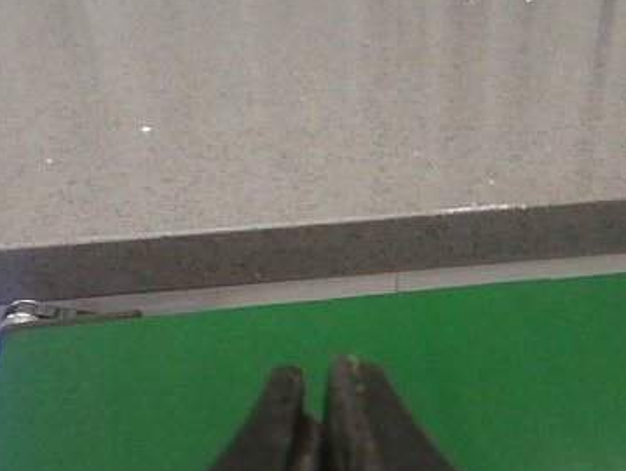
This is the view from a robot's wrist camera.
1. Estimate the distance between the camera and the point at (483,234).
I'd estimate 52.8 centimetres.
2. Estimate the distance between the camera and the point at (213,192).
I'd estimate 55.3 centimetres.
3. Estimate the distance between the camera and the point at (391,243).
I'd estimate 52.6 centimetres.
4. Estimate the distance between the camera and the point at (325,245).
I'd estimate 52.3 centimetres.
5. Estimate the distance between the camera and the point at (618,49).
I'd estimate 73.4 centimetres.
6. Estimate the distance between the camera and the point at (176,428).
I'd estimate 41.0 centimetres.
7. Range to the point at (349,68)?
I'd say 72.9 centimetres.
